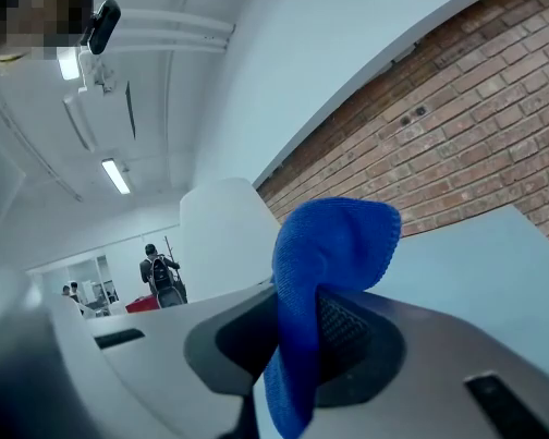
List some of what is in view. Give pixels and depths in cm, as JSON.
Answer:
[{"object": "lamp shade", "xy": [224, 232], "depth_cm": 23.6}, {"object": "cloth", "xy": [328, 260], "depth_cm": 9.6}]

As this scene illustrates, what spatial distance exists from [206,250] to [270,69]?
1103mm

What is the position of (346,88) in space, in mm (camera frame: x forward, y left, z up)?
(517, -286, 540)

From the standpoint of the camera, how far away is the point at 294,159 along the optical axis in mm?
1034

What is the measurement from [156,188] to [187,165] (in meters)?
1.270

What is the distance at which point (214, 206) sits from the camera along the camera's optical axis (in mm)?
252

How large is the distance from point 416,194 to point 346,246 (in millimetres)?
683

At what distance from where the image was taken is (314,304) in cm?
9.4

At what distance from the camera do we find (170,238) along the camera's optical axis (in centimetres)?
389.9

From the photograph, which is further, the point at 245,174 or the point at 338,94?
the point at 245,174

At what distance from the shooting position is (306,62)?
58.6 centimetres

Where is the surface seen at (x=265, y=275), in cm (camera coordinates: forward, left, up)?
(21.5, 1.3, -7.3)

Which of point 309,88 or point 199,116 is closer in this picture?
point 309,88

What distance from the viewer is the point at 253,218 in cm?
25.4

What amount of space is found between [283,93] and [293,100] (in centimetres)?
10.3

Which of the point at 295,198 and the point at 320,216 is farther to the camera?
the point at 295,198

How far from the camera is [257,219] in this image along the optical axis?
0.843 feet

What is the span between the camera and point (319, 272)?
9.5cm
